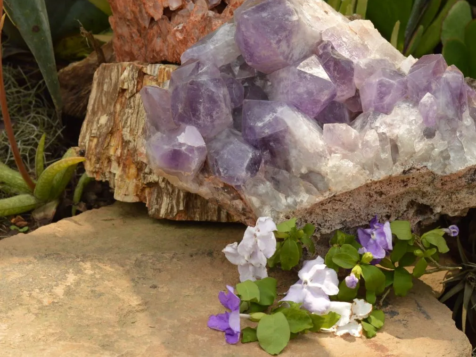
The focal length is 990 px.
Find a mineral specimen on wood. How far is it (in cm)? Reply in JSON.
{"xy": [318, 131], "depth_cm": 85.0}
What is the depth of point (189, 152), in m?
0.829
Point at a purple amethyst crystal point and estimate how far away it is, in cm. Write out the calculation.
Position in the image: (273, 34)
Edge pixels: (234, 12), (310, 53)
Size in pixels = √((310 − 234)² + (53 − 12)²) = 86 px
Actual size ≈ 7.4 cm
Distance = focal length × actual size ÷ size in pixels = 990 × 7.4 ÷ 86 = 85.2 cm
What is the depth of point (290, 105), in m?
0.851
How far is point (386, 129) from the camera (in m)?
0.844
